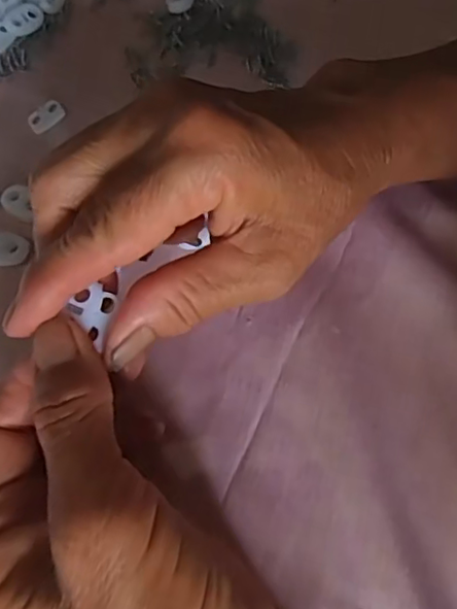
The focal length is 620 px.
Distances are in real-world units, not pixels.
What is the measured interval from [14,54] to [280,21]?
5.73 inches

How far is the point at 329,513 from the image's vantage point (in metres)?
0.241

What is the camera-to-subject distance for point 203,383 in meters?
0.262

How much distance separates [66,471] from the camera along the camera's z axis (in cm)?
17.2

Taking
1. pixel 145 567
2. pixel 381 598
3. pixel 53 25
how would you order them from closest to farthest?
pixel 145 567, pixel 381 598, pixel 53 25

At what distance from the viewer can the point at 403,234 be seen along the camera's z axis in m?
0.270

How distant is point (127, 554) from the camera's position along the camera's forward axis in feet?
0.538

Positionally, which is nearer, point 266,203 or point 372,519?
point 266,203

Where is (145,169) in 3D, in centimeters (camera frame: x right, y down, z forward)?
(-2.5, -4.0, 18.1)

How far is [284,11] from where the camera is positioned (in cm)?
32.0

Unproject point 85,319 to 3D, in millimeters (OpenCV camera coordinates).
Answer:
(-46, 4, 204)

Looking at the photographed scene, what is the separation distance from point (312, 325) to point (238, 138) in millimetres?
105

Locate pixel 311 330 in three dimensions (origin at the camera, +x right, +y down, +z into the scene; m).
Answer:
(0.034, 0.009, 0.261)

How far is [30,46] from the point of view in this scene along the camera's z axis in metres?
0.320

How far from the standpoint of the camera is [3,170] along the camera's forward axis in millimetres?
299

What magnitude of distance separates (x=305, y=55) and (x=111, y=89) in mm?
104

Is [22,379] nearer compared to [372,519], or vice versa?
[22,379]

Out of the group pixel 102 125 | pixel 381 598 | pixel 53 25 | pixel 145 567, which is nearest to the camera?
pixel 145 567

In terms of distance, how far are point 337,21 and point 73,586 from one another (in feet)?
0.946

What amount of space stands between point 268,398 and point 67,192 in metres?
0.117

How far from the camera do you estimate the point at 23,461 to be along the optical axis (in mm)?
201
